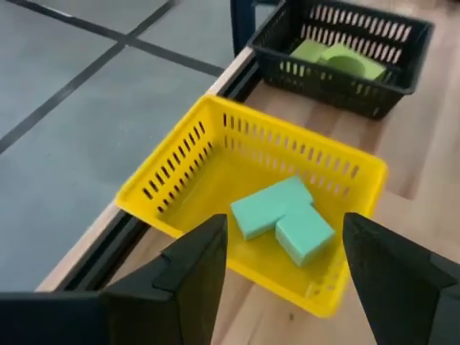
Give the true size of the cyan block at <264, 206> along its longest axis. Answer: 6.1 centimeters
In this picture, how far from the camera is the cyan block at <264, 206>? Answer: 23.9 centimeters
